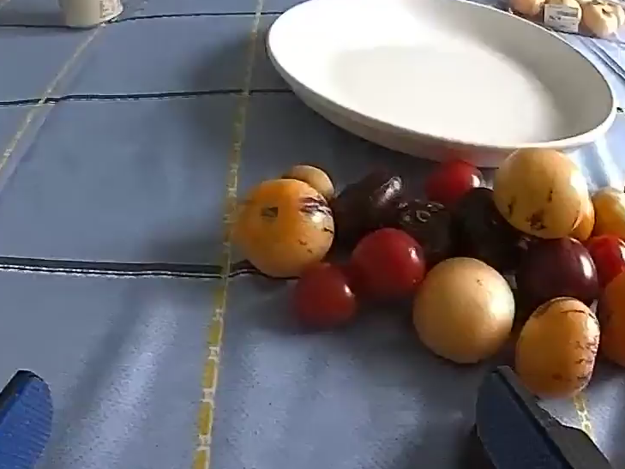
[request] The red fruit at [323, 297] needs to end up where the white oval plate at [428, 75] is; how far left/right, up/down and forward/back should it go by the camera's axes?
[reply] Right 100 mm / up 143 mm / forward 164 mm.
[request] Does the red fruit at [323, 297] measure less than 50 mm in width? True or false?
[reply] True.
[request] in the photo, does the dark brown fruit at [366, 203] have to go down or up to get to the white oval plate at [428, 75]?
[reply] Up.
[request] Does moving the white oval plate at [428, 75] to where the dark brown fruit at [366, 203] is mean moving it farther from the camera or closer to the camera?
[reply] Closer.
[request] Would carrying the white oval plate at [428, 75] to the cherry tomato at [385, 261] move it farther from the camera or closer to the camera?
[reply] Closer.
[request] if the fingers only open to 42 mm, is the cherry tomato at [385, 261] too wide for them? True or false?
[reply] False.
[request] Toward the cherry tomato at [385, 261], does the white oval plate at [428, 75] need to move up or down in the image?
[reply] Down.
